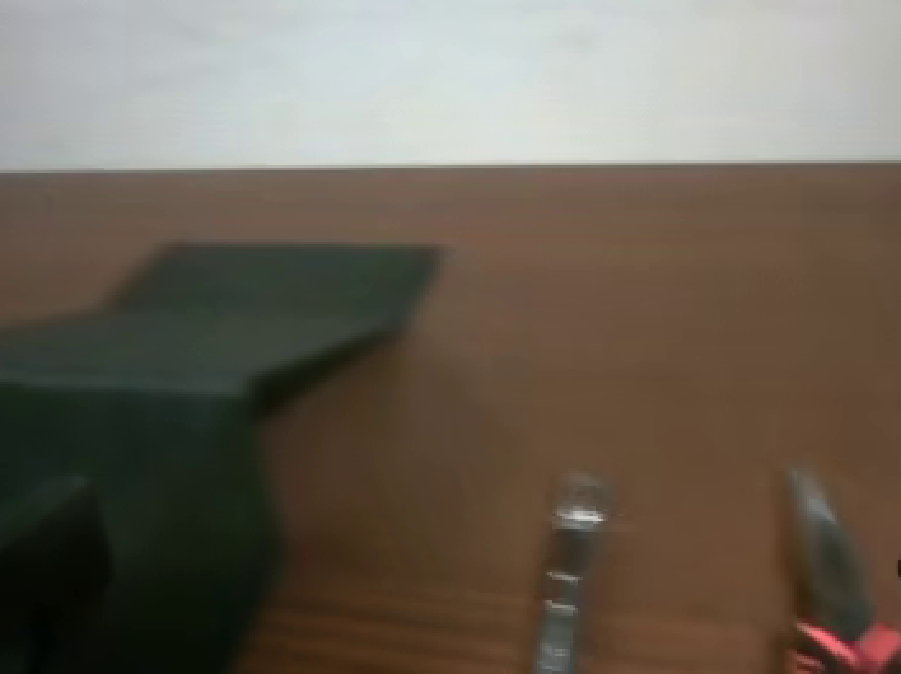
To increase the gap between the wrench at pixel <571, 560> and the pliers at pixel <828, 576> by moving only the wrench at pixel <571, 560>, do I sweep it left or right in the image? left
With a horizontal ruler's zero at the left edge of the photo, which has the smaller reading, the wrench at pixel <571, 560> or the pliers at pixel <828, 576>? the wrench
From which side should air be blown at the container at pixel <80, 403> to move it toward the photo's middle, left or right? left
